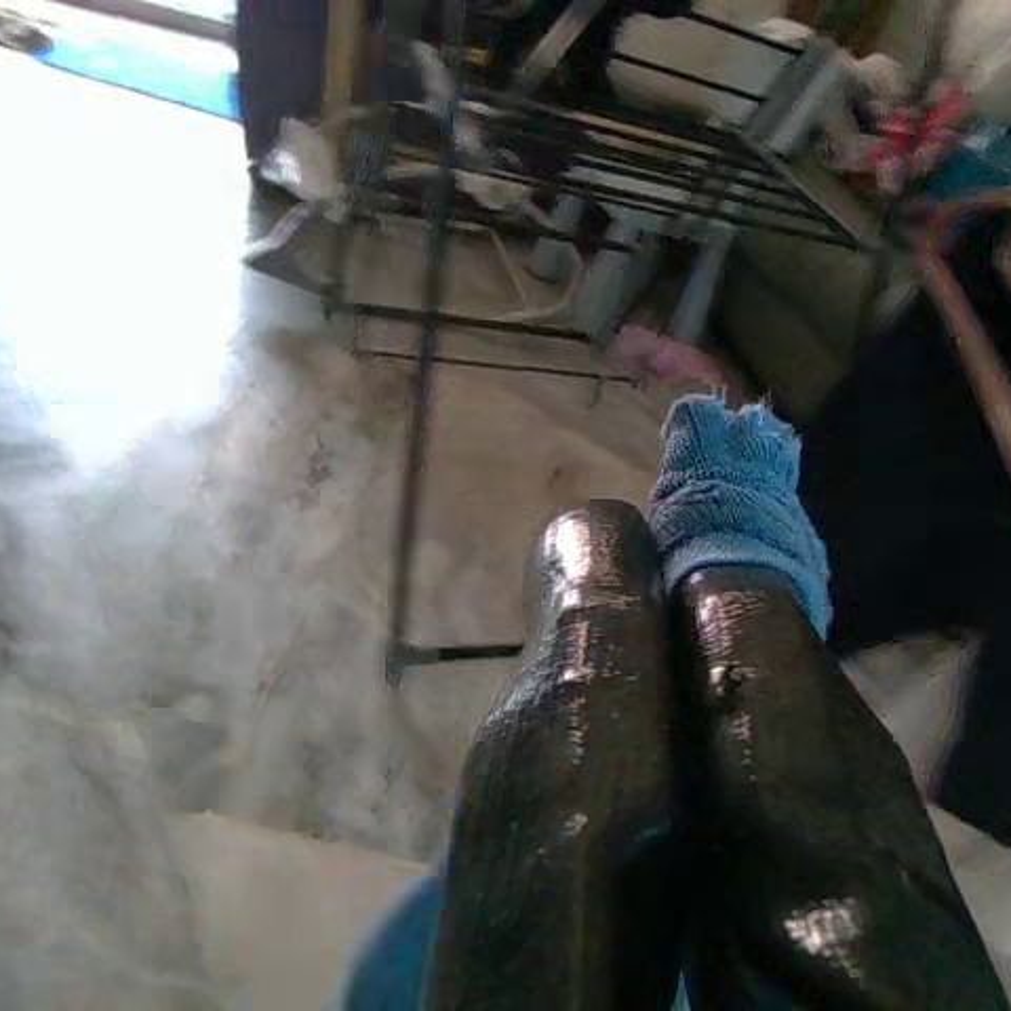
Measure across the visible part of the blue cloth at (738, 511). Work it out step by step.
Actual size: about 1.8 cm
Edge pixels: (651, 496), (809, 523)
Size in pixels = sqrt((809 - 651)^2 + (523 - 496)^2) = 160 px
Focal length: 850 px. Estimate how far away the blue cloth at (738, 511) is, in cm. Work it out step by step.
Depth = focal length * actual size / size in pixels = 850 * 1.8 / 160 = 9.6 cm
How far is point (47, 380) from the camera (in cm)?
115.1
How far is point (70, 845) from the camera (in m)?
0.743
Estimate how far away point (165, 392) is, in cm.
121.1
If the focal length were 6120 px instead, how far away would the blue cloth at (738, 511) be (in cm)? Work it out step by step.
Depth = focal length * actual size / size in pixels = 6120 * 1.8 / 160 = 68.8 cm
